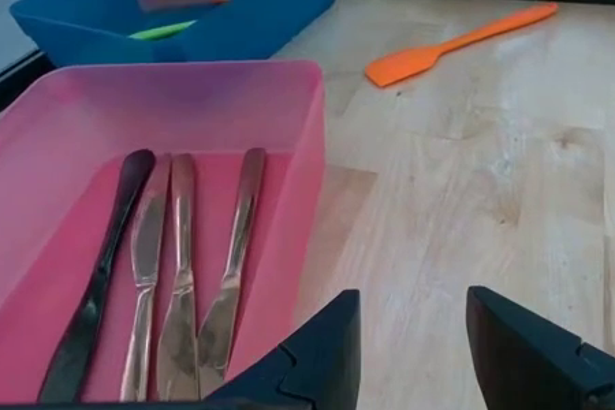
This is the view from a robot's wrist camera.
Prompt: Pulled directly away from the camera, would the orange spatula at <397, 66> lead the way ahead of the metal cutlery at <217, 328>?
Response: yes

Prompt: For an arm entering from the left edge of the camera's view, which of the orange spatula at <397, 66> or the orange handle at <521, 18> is first in line?
Response: the orange spatula

Prompt: Is the orange spatula at <397, 66> the wrong answer to 'which is more to the right in this image, the orange spatula at <397, 66> or the orange handle at <521, 18>?'
Response: yes

